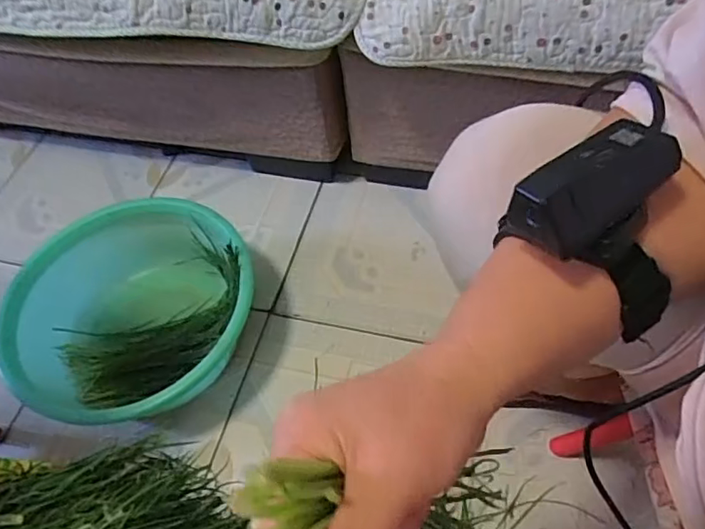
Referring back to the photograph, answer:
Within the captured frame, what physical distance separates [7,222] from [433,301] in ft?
2.38

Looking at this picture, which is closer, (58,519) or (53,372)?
(58,519)

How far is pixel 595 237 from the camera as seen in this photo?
0.731 feet

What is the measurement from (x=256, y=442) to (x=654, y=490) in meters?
0.47

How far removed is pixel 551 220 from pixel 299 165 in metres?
0.75

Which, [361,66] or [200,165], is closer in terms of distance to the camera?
[361,66]

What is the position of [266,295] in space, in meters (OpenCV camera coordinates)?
(-0.130, 0.047, 0.833)

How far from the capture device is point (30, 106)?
0.93m

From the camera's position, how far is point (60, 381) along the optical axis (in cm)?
74.7

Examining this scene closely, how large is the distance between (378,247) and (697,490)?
60.6 centimetres

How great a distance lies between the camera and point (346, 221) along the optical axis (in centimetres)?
90.5

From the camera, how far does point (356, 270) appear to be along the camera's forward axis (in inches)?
33.61

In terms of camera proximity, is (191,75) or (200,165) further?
(200,165)

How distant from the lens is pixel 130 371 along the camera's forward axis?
0.76 metres

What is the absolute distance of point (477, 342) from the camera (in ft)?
0.76

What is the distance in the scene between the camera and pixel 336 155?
34.72 inches

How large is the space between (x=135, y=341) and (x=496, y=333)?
0.68 m

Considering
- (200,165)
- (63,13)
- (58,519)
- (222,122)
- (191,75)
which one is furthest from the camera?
(200,165)

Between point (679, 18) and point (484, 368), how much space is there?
0.686 feet

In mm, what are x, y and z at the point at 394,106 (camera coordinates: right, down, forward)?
(59, -222, 768)

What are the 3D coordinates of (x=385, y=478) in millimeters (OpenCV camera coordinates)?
(12, 75, 193)

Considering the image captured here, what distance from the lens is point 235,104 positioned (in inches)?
32.52

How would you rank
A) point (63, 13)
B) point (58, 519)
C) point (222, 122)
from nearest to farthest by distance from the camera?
point (58, 519)
point (63, 13)
point (222, 122)
